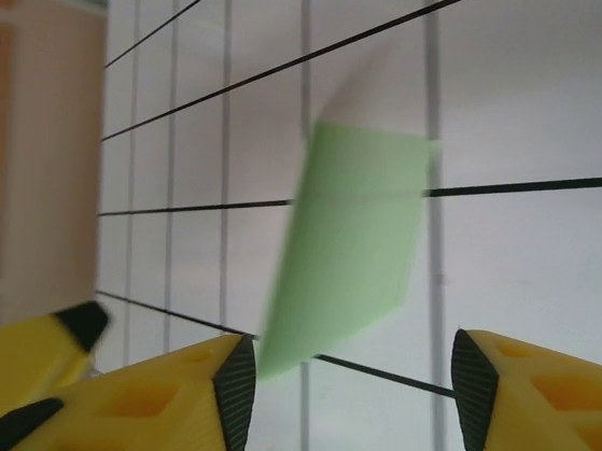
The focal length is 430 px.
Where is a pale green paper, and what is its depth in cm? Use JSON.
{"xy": [352, 233], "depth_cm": 25.9}
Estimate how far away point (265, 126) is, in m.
0.323
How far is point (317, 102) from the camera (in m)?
0.285
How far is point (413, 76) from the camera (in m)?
0.234
